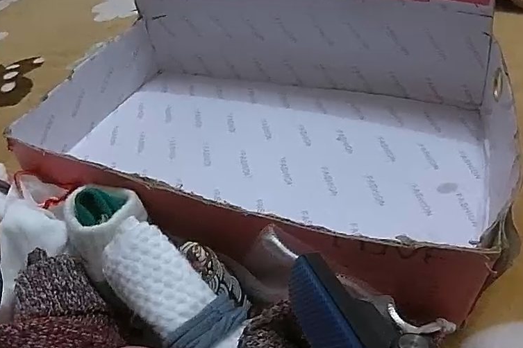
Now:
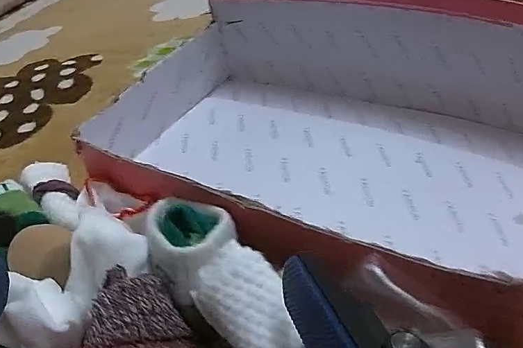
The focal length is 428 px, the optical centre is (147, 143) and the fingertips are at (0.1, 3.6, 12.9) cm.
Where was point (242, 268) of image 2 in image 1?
[139, 241]
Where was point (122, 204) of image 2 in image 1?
[48, 194]
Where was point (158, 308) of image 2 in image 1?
[71, 284]
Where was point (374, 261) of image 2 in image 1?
[272, 231]
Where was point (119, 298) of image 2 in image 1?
[36, 276]
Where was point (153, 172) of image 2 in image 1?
[74, 163]
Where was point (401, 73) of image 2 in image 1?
[326, 56]
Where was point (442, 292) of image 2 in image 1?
[345, 259]
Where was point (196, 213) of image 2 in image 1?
[107, 196]
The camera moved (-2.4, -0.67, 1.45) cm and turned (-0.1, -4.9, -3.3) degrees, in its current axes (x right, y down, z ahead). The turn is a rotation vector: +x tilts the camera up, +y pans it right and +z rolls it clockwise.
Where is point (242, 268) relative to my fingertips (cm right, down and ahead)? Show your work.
Same point in image 1: (139, 241)
Lens distortion: small
Without the rotation = (139, 241) rotated by (0.1, 4.9, 3.3) degrees = (170, 241)
Disparity in x = 170 − 242 = -72 px
Pixels from centre = 170 − 147 = 23 px
Depth = (focal length × move right − pixels from centre × move ahead) / disparity = (428 × (-2.4) − 23 × 1.45) / (-72) = (-1027.2 − 33.35) / (-72) = -1060.55 / (-72) = 14.7 cm
Right of the camera ≈ 3.4 cm
Down from the camera ≈ 4.5 cm
From the fingertips = (right, down, depth) − fingertips = (3.4, 4.5, 14.7) − (0.1, 3.6, 12.9) = (3.3, 0.9, 1.8) cm
Would the fingertips close on that exact spot? maybe
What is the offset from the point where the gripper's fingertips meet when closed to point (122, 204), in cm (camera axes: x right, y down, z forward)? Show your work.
Same point in image 1: (48, 194)
Lens distortion: small
Without the rotation = (48, 194) rotated by (0.1, 4.9, 3.3) degrees = (83, 188)
Disparity in x = 83 − 122 = -39 px
Pixels from centre = 83 − 147 = -64 px
Depth = (focal length × move right − pixels from centre × move ahead) / disparity = (428 × (-2.4) − (-64) × 1.45) / (-39) = (-1027.2 − (-92.8)) / (-39) = -934.4 / (-39) = 24.0 cm
Right of the camera = (x − centre x) × depth / focal length = (122 − 147) × 24.0 / 428 = -1.4 cm
Down from the camera = (y − centre y) × depth / focal length = (204 − 143) × 24.0 / 428 = 3.4 cm
From the fingertips = (right, down, depth) − fingertips = (-1.4, 3.4, 24.0) − (0.1, 3.6, 12.9) = (-1.5, -0.2, 11.1) cm
Would the fingertips close on that exact spot? no
